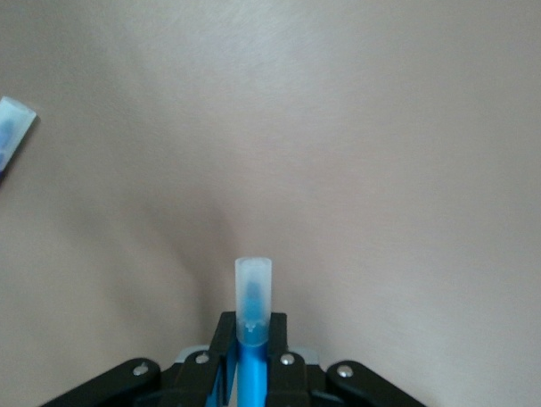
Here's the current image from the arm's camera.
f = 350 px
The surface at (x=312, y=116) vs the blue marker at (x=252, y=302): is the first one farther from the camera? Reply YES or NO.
YES.

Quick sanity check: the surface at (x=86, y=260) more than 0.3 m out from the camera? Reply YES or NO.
NO.

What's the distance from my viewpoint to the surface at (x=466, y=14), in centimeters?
19.2 cm.

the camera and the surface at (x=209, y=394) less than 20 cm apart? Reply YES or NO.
YES.

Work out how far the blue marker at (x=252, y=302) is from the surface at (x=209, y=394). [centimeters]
4.6 cm.

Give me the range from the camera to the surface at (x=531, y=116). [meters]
0.201 m.

